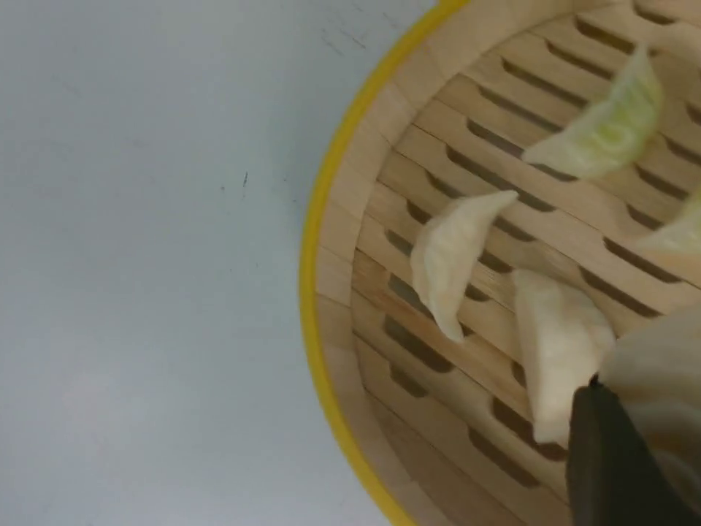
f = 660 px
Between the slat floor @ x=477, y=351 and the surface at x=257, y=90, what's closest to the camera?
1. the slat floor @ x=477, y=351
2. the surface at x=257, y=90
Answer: 1.
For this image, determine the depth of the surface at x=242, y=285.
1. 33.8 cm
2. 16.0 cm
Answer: 1.
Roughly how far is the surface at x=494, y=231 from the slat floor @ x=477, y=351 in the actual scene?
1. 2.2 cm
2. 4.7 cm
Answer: 2.
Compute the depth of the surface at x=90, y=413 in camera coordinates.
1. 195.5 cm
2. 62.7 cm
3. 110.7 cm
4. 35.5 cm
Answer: 4.
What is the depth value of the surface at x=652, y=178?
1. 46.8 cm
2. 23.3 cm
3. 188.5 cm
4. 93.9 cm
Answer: 2.
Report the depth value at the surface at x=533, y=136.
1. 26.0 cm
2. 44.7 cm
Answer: 1.
